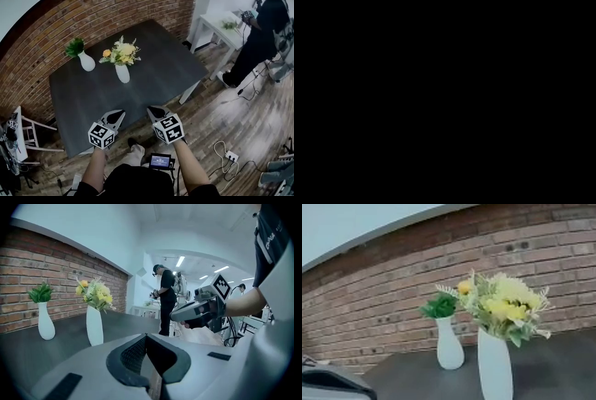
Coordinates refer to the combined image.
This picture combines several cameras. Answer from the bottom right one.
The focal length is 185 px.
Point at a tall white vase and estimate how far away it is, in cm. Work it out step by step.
Pixel: (493, 372)
Edge pixels: (480, 371), (511, 368)
Size in the image = sqrt((511 - 480)^2 + (371 - 368)^2) = 31 px
True size ≈ 7.1 cm
Distance = focal length * true size / size in the image = 185 * 7.1 / 31 = 42.4 cm
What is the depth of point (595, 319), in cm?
79.9
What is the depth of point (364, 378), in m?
0.776
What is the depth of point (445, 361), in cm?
70.9
